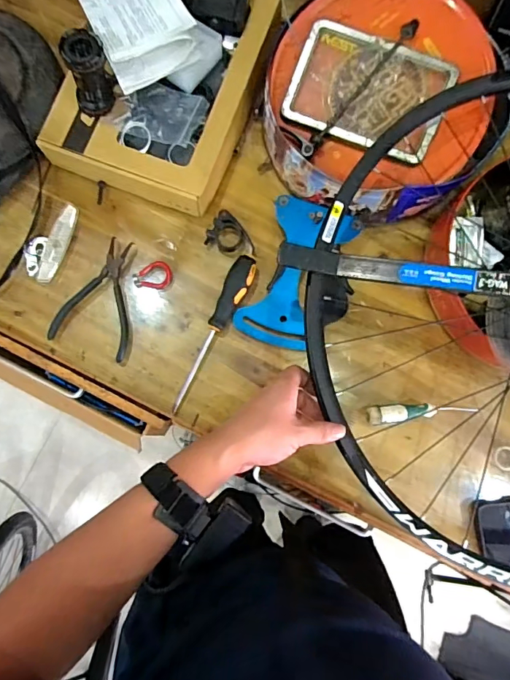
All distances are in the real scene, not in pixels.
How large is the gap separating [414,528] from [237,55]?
24.29 inches

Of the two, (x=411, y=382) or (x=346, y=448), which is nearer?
(x=346, y=448)

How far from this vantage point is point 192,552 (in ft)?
1.264

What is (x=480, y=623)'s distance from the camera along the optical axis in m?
1.348

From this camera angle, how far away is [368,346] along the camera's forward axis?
61.7 centimetres

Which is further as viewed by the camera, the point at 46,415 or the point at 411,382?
the point at 46,415

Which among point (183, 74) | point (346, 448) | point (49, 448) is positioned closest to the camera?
point (346, 448)

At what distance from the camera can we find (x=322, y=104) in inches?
23.01

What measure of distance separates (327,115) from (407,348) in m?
0.319

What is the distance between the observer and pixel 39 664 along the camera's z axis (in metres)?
0.280

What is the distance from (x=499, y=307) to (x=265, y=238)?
303 mm

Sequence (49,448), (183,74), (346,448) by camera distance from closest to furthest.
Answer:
(346,448)
(183,74)
(49,448)

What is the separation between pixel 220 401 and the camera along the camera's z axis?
0.597 m

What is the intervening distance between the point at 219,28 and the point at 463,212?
41.3cm

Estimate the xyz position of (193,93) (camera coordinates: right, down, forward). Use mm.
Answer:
(-81, -318, 588)

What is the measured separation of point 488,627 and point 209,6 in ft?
5.447

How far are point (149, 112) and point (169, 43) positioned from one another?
0.082 metres

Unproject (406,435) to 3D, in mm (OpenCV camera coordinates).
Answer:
(199, 128, 609)

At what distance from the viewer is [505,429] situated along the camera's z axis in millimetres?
621

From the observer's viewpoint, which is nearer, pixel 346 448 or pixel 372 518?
pixel 346 448

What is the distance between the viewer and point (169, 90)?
583 mm

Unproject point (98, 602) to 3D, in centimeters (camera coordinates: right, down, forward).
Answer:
(-11.4, 19.2, 31.8)

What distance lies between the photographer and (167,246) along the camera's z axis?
0.616m
